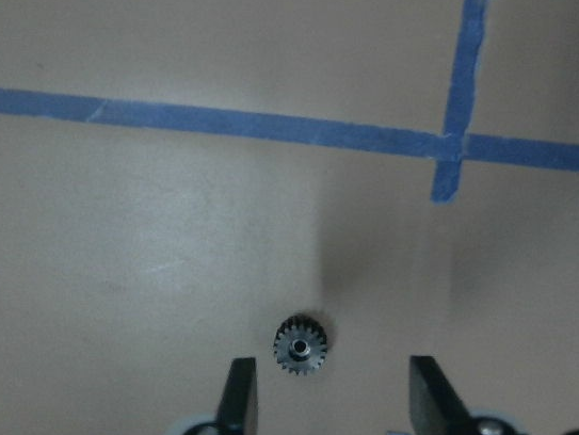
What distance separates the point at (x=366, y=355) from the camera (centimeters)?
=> I'd say 21.0 cm.
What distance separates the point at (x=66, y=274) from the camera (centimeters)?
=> I'd say 21.6 cm.
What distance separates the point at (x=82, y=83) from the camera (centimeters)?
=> I'd say 19.7 cm.
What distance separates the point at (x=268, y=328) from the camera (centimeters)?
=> I'd say 21.2 cm.
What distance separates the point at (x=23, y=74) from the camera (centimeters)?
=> I'd say 19.9 cm.
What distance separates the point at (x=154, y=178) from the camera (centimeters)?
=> I'd say 20.2 cm.
